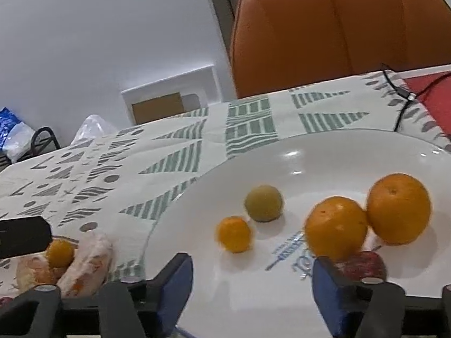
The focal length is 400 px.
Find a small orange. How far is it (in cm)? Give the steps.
Location: (337, 224)
Opposite edges: (306, 218), (364, 237)
Apparent size = √((364 − 306)² + (237 − 218)²) = 61 px
Physical size ≈ 3.6 cm
Distance = focal length × physical size ÷ apparent size = 400 × 3.6 ÷ 61 = 23.6 cm
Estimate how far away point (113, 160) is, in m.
0.476
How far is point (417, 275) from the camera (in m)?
0.197
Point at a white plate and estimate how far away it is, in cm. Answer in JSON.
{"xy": [252, 307], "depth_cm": 21.8}
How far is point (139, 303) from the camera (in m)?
0.092
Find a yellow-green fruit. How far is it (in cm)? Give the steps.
Location: (264, 202)
Opposite edges: (244, 203), (283, 203)
Apparent size = 283 − 244 = 39 px
Physical size ≈ 2.8 cm
Distance = focal length × physical size ÷ apparent size = 400 × 2.8 ÷ 39 = 28.7 cm
